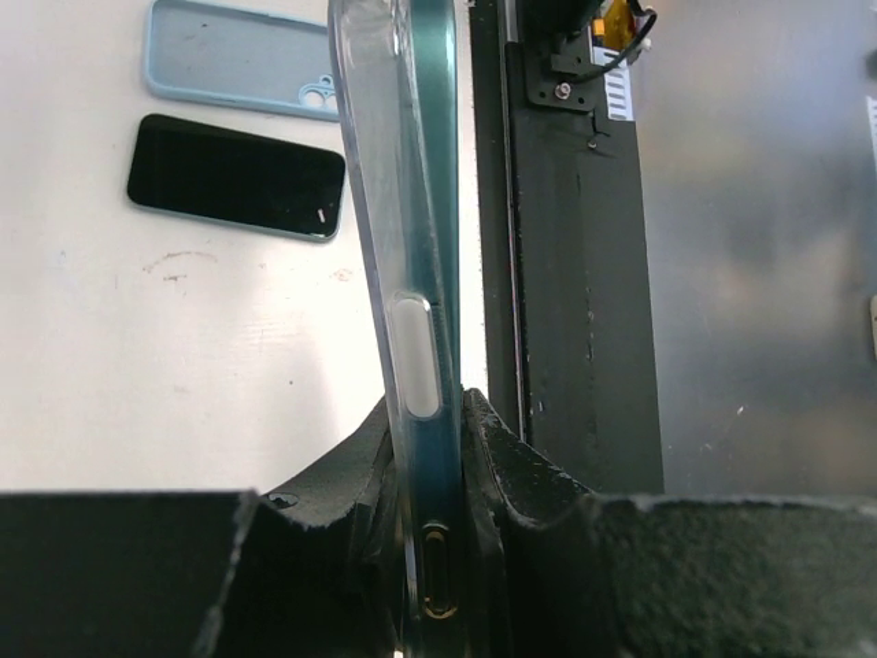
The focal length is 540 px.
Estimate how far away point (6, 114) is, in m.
0.350
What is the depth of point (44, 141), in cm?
35.5
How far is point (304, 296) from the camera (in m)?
0.399
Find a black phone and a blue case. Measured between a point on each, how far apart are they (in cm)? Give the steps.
Black phone: pixel (199, 170), depth ≈ 37.8 cm
Blue case: pixel (211, 54), depth ≈ 38.8 cm
Offset across the image ≈ 8.9 cm
Depth offset = 38.8 - 37.8 = 1.0 cm
Total distance = √(offset across the image² + depth offset²) = √(8.9² + 1.0²) = 9.0 cm
